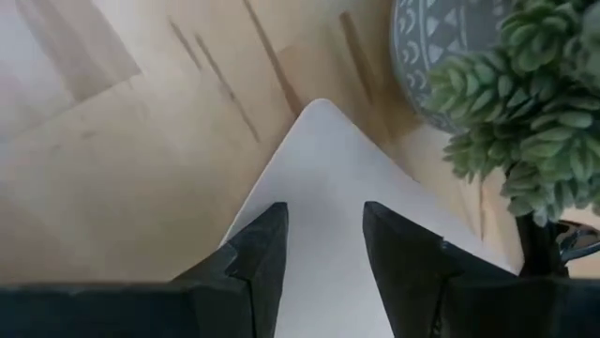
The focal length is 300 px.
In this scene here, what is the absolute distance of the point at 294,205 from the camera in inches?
4.67

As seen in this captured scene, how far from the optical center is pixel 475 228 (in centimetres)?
21.2

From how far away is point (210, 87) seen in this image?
99 millimetres

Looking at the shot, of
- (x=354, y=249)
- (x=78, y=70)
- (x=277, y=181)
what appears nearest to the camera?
(x=78, y=70)

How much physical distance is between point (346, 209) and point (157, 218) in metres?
0.08

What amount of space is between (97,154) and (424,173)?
0.15 metres

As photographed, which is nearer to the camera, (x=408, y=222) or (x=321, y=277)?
(x=408, y=222)

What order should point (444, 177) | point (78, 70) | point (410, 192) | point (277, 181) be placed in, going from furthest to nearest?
1. point (444, 177)
2. point (410, 192)
3. point (277, 181)
4. point (78, 70)

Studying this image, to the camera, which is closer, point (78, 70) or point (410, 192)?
point (78, 70)

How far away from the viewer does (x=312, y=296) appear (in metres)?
0.13

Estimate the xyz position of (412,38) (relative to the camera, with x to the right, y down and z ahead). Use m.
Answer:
(0.043, -0.048, 0.112)

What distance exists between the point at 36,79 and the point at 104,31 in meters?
0.02

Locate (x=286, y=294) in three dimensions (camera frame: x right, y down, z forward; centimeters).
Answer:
(-0.5, 5.0, 11.9)

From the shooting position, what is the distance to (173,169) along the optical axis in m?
0.10

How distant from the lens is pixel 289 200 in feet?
0.38

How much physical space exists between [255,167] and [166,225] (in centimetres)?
3.5

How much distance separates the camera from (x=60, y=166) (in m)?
0.08

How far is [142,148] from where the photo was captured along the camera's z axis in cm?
8.9

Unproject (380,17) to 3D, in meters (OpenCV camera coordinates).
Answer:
(0.038, -0.069, 0.140)

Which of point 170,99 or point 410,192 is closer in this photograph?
point 170,99

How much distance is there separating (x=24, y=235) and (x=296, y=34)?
0.343 feet

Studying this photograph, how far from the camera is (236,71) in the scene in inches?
4.09

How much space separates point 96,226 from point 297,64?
0.283 ft
